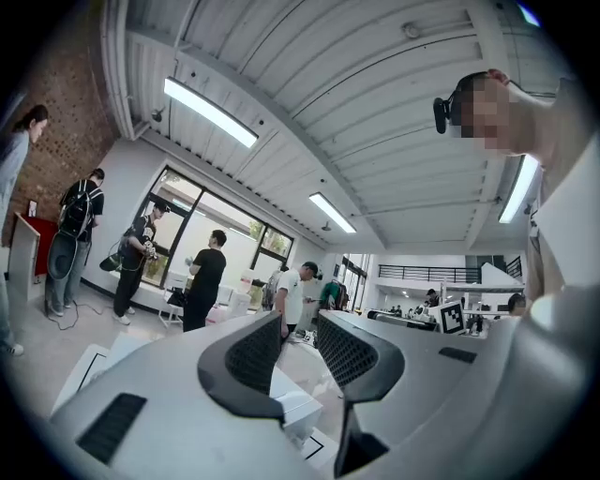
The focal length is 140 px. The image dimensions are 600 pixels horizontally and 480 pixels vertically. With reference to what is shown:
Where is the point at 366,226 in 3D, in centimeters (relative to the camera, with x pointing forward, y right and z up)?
(278.6, 138.6, 33.2)

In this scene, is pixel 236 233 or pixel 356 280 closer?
pixel 236 233

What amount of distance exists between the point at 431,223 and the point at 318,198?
7.376 ft

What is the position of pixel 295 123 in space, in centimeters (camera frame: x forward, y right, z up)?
(128.6, -4.1, 130.7)

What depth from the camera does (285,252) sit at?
402.8 cm

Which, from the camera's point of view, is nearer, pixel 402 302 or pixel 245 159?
pixel 245 159

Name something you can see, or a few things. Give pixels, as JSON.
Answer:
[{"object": "white box", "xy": [295, 412]}]

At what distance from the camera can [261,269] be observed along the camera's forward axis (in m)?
3.516

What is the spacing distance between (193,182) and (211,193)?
448mm

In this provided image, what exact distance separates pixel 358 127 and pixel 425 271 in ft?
13.915

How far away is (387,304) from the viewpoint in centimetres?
410.2

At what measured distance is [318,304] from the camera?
405.4cm

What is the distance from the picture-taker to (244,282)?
2.583m

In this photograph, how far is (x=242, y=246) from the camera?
3.205 meters

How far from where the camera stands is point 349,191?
6.529ft

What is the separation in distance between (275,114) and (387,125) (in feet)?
3.646

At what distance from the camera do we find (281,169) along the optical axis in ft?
6.812

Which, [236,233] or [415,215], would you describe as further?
[236,233]
